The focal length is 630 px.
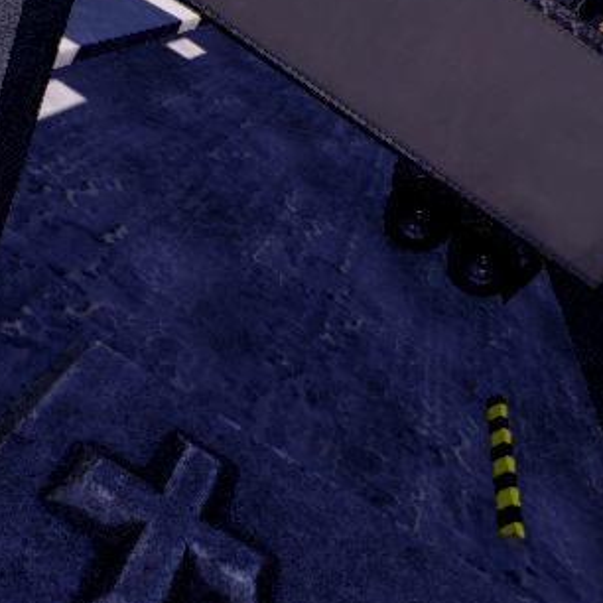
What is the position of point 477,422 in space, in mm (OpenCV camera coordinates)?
(2019, 1390, 7817)

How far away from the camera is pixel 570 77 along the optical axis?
872 centimetres

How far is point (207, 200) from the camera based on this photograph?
8.06 metres

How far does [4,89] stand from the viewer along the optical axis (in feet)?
5.28

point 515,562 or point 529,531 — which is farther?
point 529,531

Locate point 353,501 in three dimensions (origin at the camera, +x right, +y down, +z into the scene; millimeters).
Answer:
(136, 566, 1885)

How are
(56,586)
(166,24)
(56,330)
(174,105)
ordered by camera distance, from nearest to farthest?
(56,586) → (56,330) → (174,105) → (166,24)

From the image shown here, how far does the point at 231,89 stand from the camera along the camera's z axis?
11647 millimetres

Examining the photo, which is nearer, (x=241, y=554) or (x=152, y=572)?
(x=152, y=572)

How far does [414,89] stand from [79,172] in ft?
16.4

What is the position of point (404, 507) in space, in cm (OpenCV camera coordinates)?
(89, 184, 600)

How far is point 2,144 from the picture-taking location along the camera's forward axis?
177cm

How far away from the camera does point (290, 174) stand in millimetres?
10209

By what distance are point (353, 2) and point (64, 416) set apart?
28.0 ft

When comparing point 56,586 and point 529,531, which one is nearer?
point 56,586

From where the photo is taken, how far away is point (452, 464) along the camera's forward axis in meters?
6.91

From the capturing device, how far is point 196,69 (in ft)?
37.3

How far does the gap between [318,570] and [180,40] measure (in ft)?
40.4

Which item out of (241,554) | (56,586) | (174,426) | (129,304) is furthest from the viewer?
(129,304)

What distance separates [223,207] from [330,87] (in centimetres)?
273

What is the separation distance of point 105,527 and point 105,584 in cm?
14

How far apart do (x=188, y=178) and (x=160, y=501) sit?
281 inches

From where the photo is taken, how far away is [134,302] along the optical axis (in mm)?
5857
